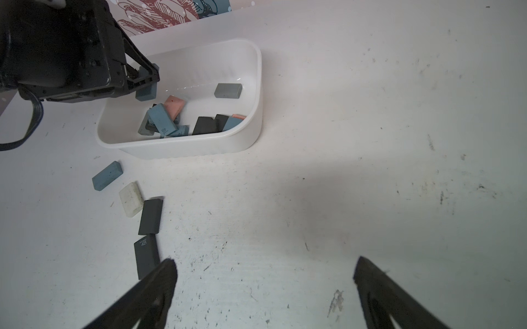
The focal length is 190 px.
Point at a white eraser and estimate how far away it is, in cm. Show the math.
Location: (130, 194)
Endpoints: (122, 203), (141, 195)
Apparent size = √((141 - 122)² + (203 - 195)²) = 21 px
Actual size ≈ 3.0 cm
Distance = focal length × actual size / apparent size = 190 × 3.0 / 21 = 27.1 cm
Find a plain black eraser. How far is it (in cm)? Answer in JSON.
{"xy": [152, 206], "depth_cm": 26.2}
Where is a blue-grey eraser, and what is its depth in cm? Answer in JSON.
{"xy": [112, 172], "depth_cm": 30.4}
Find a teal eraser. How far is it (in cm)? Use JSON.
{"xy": [231, 121], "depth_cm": 28.0}
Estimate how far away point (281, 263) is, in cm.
21.0
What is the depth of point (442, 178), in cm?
21.1
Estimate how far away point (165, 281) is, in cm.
8.6
